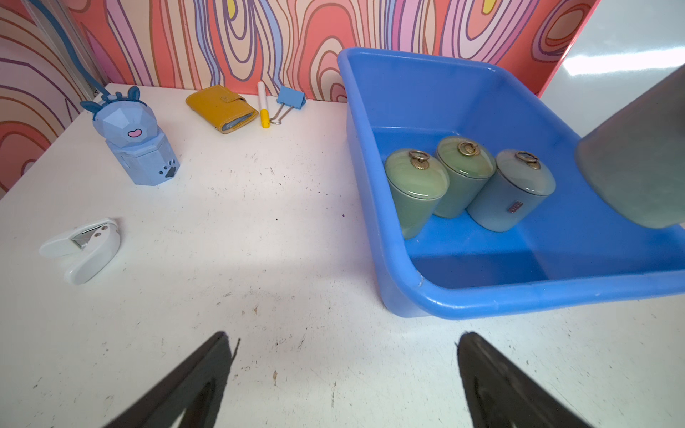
The actual distance between pixel (329, 332) and pixel (376, 361) is close to 5.3cm.
Seen from the camera, pixel (252, 237) lies at a depth of 30.2cm.
The range from the camera to pixel (513, 158) is 31.8cm.
The scene depth at pixel (329, 332) is 25.0cm.
By my estimate, pixel (456, 385) is 23.8cm from the camera.
